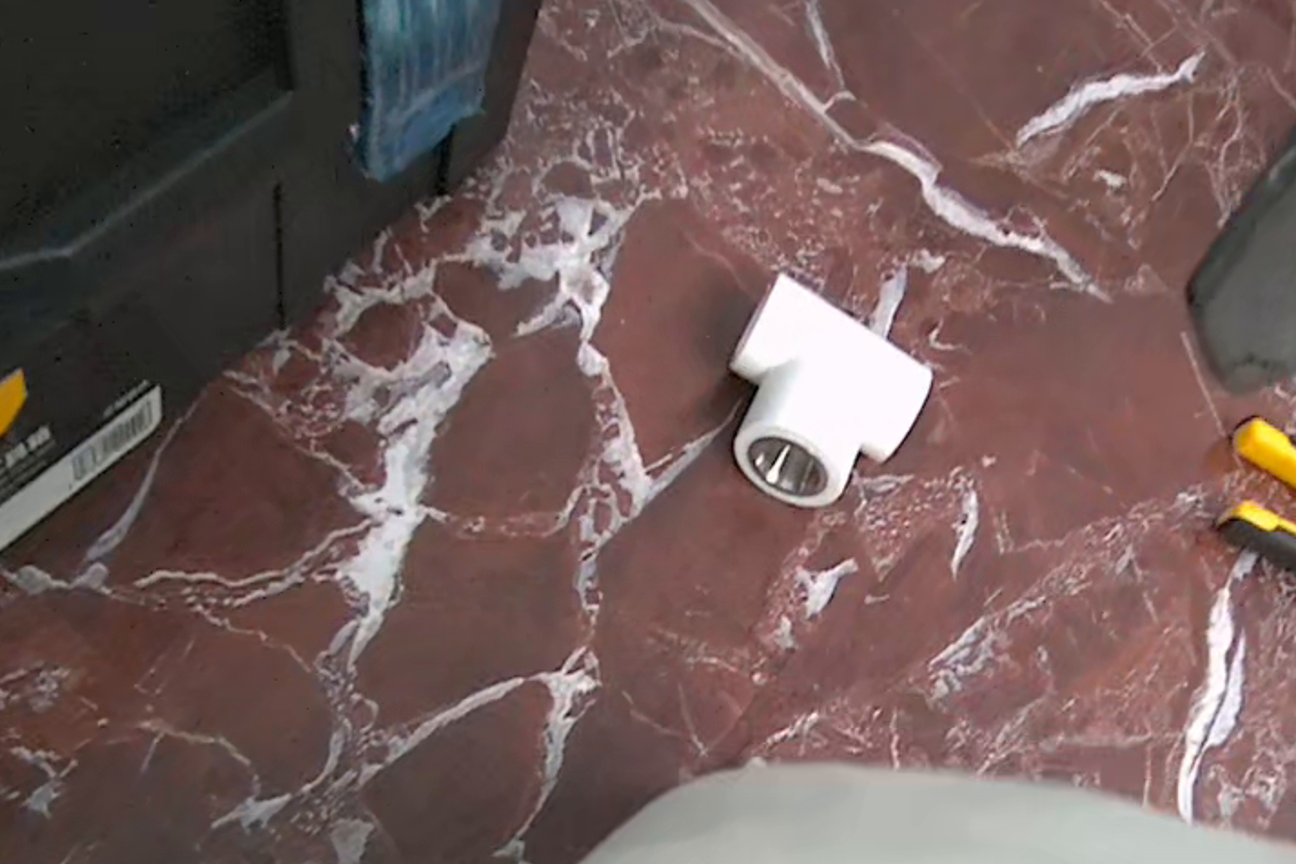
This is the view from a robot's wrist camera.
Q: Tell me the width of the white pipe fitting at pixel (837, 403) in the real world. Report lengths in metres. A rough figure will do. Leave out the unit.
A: 0.06
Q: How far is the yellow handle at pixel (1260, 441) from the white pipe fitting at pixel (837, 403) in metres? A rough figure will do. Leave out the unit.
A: 0.20
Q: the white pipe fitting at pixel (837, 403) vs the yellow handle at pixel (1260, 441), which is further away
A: yellow handle
